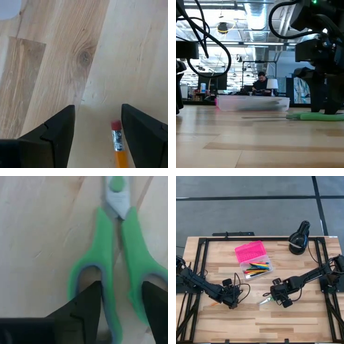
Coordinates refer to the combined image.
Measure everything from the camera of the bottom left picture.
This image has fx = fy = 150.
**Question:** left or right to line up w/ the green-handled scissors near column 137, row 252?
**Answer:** right

